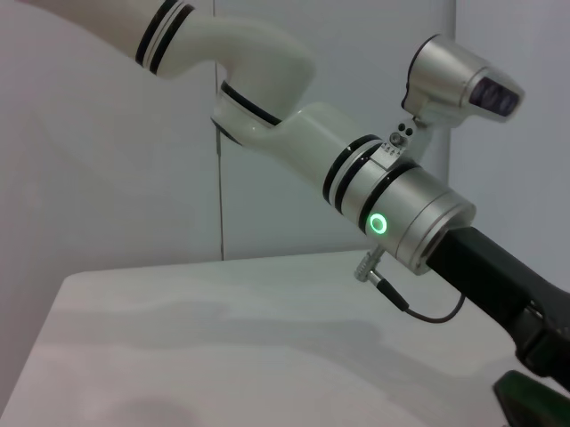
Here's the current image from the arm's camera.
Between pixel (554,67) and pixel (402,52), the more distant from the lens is pixel (402,52).
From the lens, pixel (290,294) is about 27.0 inches away.
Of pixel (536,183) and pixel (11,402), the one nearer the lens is pixel (11,402).
